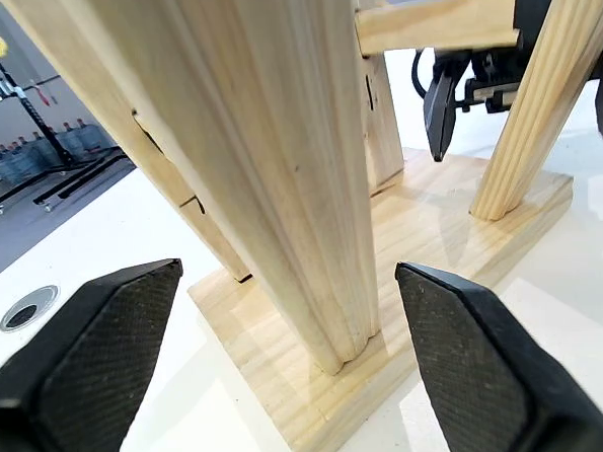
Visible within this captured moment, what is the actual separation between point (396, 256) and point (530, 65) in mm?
121

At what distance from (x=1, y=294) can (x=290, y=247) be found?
42.3cm

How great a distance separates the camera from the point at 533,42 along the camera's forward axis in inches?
6.36

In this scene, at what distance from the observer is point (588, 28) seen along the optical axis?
0.437 feet

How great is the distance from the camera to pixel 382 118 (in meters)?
0.251

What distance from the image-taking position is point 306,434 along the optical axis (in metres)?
0.132

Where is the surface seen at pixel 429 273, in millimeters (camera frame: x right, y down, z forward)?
(34, 12, 81)

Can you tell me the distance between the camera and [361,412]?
0.471 ft

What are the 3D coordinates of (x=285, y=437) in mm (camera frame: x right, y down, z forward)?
(-7, 95, 134)

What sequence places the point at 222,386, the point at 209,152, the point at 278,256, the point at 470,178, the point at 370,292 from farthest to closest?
the point at 470,178
the point at 222,386
the point at 370,292
the point at 278,256
the point at 209,152

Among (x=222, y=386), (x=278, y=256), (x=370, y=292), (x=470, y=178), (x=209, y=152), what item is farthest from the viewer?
(x=470, y=178)

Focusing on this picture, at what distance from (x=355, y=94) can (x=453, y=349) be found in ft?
0.215

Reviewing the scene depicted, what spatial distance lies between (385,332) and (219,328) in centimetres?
10.7

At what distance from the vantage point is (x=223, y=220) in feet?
0.264

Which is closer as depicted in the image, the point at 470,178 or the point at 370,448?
the point at 370,448

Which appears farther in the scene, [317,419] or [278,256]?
[317,419]

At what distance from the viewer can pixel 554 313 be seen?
0.164 m

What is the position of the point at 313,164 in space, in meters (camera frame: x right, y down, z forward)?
(0.003, -0.016, 0.079)

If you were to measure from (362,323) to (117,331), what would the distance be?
0.103 m

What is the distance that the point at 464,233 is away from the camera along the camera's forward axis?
0.207m

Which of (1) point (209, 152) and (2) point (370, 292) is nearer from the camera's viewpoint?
(1) point (209, 152)

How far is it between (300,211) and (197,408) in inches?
6.00

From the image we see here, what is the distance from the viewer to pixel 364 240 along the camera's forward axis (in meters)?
0.110
